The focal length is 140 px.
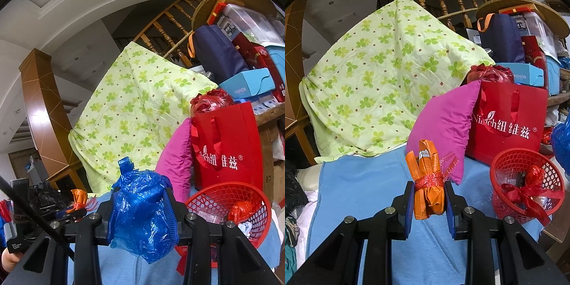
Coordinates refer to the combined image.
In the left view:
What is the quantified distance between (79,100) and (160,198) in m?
4.341

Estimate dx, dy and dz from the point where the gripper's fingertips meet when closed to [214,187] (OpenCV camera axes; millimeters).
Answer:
(200, 72, 196)

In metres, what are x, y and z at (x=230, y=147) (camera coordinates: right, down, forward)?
(0.235, 0.008, 0.306)

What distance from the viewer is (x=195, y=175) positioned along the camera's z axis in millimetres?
555

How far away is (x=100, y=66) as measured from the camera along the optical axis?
118.59 inches

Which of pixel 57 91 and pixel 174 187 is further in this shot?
pixel 57 91

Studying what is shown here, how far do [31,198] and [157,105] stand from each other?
4.221 ft

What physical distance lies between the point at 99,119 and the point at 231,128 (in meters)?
1.230

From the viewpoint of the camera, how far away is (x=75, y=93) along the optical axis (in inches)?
128.09

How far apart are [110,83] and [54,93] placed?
31.46 inches

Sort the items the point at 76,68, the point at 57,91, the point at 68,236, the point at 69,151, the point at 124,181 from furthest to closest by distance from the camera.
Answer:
the point at 76,68, the point at 57,91, the point at 69,151, the point at 124,181, the point at 68,236

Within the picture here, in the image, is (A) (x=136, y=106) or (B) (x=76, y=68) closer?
(A) (x=136, y=106)

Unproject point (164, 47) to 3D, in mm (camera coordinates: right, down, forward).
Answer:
(636, -2744, 3131)

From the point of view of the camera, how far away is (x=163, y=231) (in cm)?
8.9

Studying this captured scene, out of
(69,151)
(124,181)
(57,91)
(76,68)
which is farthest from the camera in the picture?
(76,68)

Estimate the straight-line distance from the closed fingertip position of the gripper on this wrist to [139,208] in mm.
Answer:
27

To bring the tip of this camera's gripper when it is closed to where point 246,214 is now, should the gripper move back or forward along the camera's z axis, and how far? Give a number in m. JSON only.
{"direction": "forward", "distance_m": 0.081}

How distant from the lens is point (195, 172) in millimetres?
542

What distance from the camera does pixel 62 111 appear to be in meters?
1.446

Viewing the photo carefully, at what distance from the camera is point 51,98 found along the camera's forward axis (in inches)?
51.46

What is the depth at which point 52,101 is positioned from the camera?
131.5 centimetres

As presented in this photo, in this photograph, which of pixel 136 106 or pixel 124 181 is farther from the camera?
pixel 136 106

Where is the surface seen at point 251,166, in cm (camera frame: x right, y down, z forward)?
(26.6, 5.2, 24.7)

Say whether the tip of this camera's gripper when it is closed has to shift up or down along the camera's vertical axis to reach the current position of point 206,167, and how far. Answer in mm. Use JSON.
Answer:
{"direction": "down", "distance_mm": 37}

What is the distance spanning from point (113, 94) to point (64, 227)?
1345mm

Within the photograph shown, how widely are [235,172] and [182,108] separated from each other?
53.2 cm

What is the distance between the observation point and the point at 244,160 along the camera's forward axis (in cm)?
26.2
